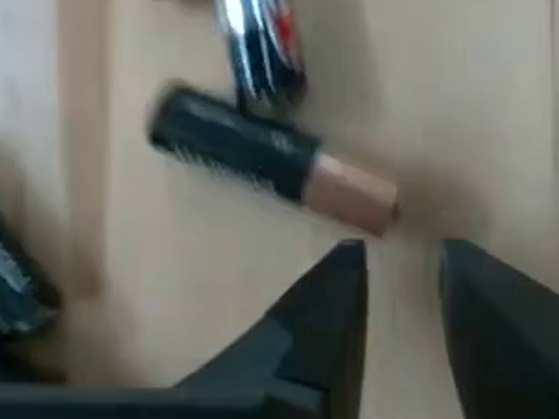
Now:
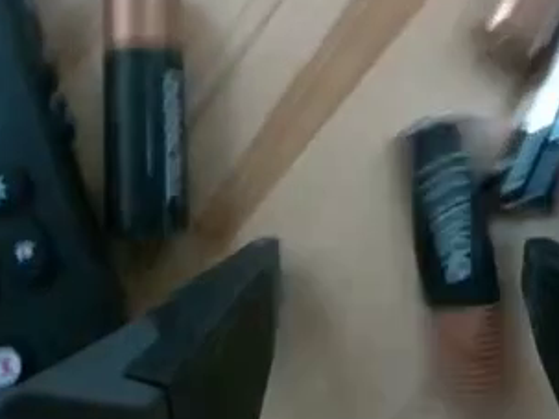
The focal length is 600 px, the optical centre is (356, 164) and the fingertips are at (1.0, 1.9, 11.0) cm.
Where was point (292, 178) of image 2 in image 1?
[114, 205]
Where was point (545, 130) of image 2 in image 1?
[245, 22]
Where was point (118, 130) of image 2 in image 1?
out of view
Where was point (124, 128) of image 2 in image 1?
out of view
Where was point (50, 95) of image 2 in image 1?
out of view
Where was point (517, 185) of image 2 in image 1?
[255, 79]
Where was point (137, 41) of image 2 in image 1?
out of view
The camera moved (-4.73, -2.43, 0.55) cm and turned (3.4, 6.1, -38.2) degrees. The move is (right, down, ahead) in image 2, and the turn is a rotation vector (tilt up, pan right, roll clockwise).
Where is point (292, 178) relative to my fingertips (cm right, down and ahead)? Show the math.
In image 1: (114, 205)
Lens distortion: small
With the camera's turn undone = (114, 205) rotated by (-3.4, -6.1, 38.2) degrees = (58, 54)
Parallax in x = 58 − 292 = -234 px
Pixels from centre = 58 − 356 = -298 px
Depth = (focal length × move right − pixels from centre × move ahead) / parallax = (600 × (-4.73) − (-298) × 0.55) / (-234) = (-2838 − (-163.9)) / (-234) = -2674.1 / (-234) = 11.4 cm
Right of the camera = (x − centre x) × depth / focal length = (292 − 356) × 11.4 / 600 = -1.2 cm
Down from the camera = (y − centre y) × depth / focal length = (178 − 164) × 11.4 / 600 = 0.3 cm
Offset = (right, down, depth) − fingertips = (-1.2, 0.3, 11.4) − (1.0, 1.9, 11.0) = (-2.2, -1.6, 0.4) cm
Is that point where the fingertips would close? maybe
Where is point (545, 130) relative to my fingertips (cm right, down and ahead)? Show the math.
In image 1: (245, 22)
Lens distortion: small
With the camera's turn undone = (245, 22) rotated by (-3.4, -6.1, 38.2) degrees = (286, -4)
Parallax in x = 286 − 545 = -259 px
Pixels from centre = 286 − 356 = -70 px
Depth = (focal length × move right − pixels from centre × move ahead) / parallax = (600 × (-4.73) − (-70) × 0.55) / (-259) = (-2838 − (-38.5)) / (-259) = -2799.5 / (-259) = 10.8 cm
Right of the camera = (x − centre x) × depth / focal length = (545 − 356) × 10.8 / 600 = 3.4 cm
Down from the camera = (y − centre y) × depth / focal length = (130 − 164) × 10.8 / 600 = -0.6 cm
Offset = (right, down, depth) − fingertips = (3.4, -0.6, 10.8) − (1.0, 1.9, 11.0) = (2.4, -2.5, -0.2) cm
Is that point where the fingertips would close? no
